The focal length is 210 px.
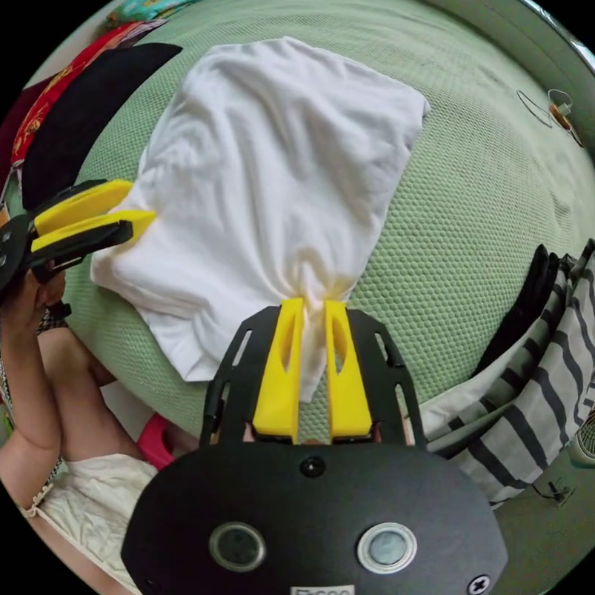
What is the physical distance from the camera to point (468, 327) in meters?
0.214

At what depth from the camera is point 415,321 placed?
0.712 ft

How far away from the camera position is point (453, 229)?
0.208 meters

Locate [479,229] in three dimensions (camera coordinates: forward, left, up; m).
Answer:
(0.206, -0.245, 0.098)

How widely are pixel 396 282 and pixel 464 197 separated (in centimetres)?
16.4

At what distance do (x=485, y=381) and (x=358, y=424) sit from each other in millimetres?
247

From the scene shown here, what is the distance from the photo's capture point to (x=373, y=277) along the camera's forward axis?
21.7 cm

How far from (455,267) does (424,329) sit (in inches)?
3.53

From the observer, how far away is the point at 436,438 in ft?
0.569

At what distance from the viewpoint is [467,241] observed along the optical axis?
0.208m

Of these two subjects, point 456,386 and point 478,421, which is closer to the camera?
point 478,421

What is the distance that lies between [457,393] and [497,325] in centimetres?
12.9

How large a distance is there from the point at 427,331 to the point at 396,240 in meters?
0.116

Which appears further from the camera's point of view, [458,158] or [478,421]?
[458,158]

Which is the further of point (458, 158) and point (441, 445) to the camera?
point (458, 158)

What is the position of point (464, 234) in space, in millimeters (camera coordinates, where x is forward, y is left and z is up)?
(208, -215, 86)

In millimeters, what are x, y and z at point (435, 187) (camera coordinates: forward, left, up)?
(204, -169, 143)

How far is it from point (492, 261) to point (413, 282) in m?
0.142

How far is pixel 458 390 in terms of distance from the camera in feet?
0.630

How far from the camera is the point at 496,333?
21.7cm

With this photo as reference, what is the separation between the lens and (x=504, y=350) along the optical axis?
7.73 inches
